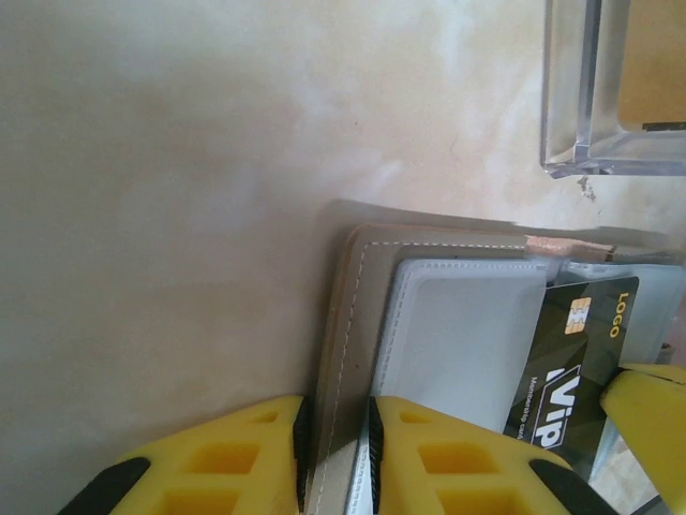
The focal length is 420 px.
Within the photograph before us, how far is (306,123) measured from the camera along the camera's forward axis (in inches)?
2.81

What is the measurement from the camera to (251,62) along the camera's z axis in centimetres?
6.4

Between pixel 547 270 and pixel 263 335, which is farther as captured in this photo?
pixel 547 270

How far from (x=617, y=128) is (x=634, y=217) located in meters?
0.05

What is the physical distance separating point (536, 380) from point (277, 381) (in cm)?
8.0

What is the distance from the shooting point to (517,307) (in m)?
0.11

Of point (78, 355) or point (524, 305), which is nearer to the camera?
point (78, 355)

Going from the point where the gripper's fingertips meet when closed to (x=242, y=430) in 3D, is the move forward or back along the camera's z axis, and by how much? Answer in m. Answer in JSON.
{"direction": "back", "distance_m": 0.021}

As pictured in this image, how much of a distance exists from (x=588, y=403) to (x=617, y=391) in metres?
0.01

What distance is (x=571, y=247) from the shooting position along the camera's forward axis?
0.12 m

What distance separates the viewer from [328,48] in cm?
6.9

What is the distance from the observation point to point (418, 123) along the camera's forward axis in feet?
0.28

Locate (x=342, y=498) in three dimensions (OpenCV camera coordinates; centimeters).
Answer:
(0.1, 5.5, 9.6)

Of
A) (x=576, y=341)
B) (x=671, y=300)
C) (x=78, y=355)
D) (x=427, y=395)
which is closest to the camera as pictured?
(x=78, y=355)

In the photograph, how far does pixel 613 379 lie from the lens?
0.14 m

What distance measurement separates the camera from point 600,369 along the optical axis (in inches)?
5.46

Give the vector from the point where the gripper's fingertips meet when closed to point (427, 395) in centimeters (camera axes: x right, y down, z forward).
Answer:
(2.1, -0.2, 0.7)

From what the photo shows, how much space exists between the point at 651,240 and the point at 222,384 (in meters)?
0.17

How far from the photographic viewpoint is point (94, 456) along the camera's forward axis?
0.229ft

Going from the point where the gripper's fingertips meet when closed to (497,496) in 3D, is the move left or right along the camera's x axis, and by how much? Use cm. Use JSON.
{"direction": "right", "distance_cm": 2.2}

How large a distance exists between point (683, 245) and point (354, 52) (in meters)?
0.18

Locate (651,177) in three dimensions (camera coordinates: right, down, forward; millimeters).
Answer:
(108, -29, 143)

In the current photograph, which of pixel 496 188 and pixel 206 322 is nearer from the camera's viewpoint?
pixel 206 322

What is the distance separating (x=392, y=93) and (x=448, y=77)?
0.01 m

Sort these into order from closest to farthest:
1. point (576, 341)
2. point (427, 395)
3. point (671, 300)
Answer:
point (427, 395) < point (576, 341) < point (671, 300)

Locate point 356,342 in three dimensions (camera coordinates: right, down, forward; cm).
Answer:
(0.4, 1.6, 8.5)

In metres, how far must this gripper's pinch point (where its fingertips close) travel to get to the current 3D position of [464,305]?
0.04
